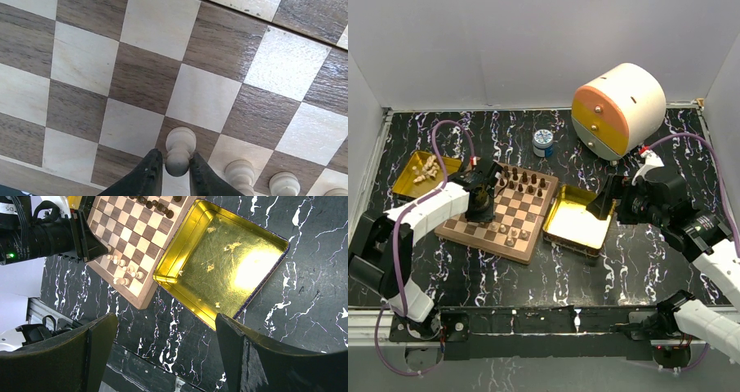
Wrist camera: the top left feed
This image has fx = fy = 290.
1. Which direction, left or right, aligns the end effector with the board near (x=102, y=61)?
left
2. The board near (x=102, y=61): still ahead of the fingertips after they advance 1.9 inches in the direction they face?
no
